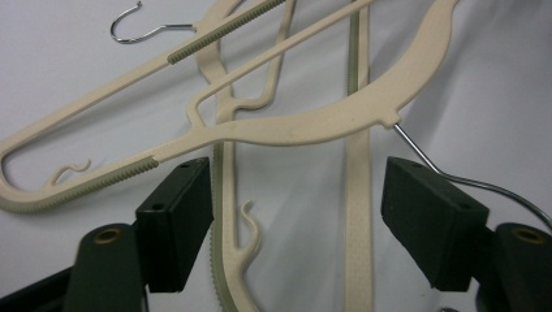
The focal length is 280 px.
What distance separates pixel (487, 252) from pixel (346, 269)? I need it in metres. A rough figure will do. Just the number.
0.07
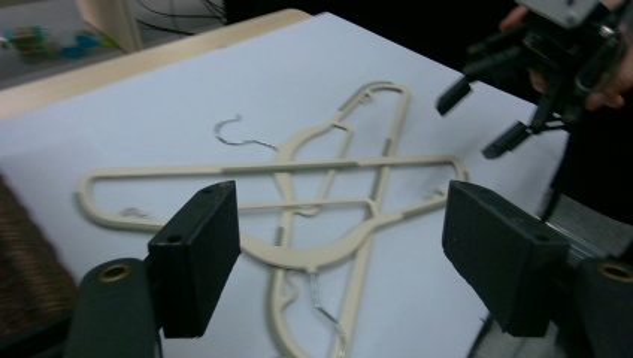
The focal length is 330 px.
What distance separates pixel (50, 161) from pixel (485, 90)? I need it in metres. A rough figure will do. Just the number.
0.61
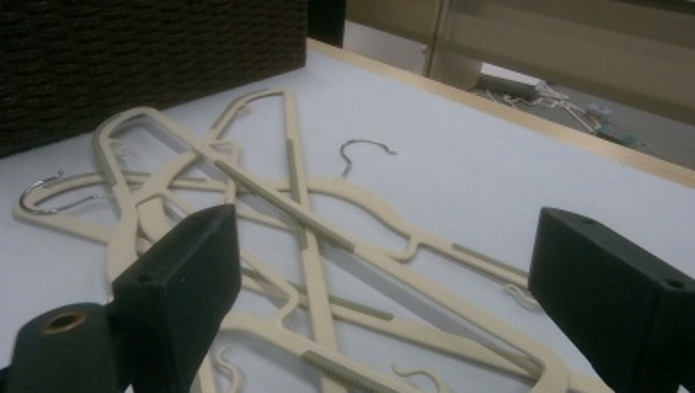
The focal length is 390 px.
What distance separates pixel (525, 283) from the basket wall seen at (134, 47)? I need it in metres. A rough figure will do. Just the number.
0.39
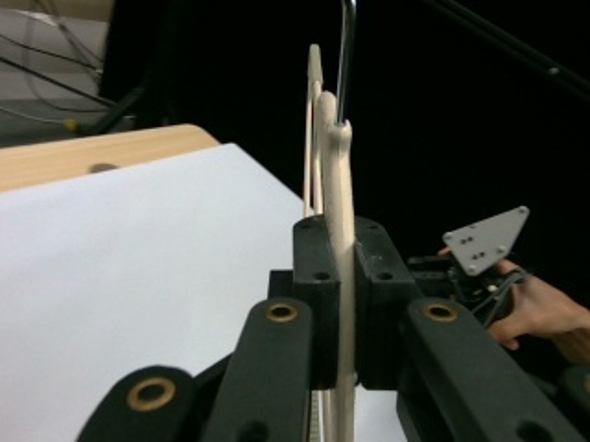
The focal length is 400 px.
What distance separates pixel (334, 150) from pixel (583, 380)? I need it in metres. A rough figure will do. Just the number.
0.07
